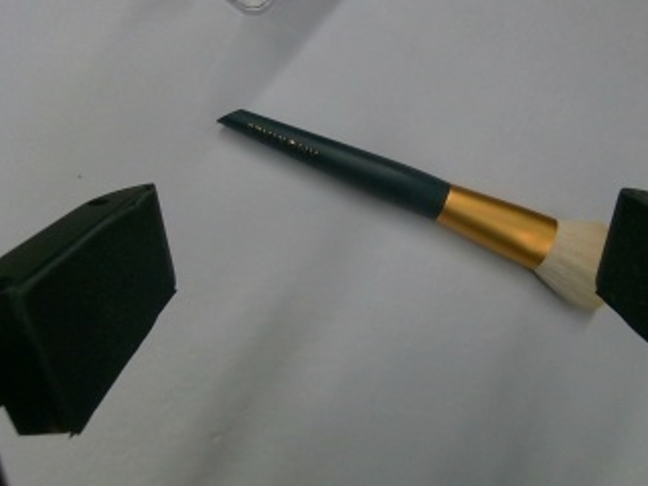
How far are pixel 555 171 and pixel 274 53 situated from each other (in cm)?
14.0

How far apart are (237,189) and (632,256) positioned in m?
0.14

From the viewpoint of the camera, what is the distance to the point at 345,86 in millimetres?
200

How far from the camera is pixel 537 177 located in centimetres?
19.3

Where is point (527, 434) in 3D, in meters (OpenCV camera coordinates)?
(0.079, 0.075, 0.164)

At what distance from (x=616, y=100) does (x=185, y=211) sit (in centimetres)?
21.0

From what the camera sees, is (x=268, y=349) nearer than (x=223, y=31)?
Yes

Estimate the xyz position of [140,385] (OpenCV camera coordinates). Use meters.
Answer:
(-0.066, 0.052, 0.165)

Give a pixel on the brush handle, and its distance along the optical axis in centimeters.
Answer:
(280, 142), 18.2 centimeters

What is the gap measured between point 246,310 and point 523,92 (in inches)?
6.42

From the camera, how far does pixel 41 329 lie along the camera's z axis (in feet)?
0.20

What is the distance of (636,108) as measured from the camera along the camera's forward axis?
0.672ft

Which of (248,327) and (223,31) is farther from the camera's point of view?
(223,31)

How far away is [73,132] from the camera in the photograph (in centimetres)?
18.9

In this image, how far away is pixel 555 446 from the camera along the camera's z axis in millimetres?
164

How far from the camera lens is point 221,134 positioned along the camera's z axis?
0.19 metres

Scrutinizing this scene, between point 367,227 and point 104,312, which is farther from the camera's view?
point 367,227

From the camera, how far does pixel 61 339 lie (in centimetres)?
6.4
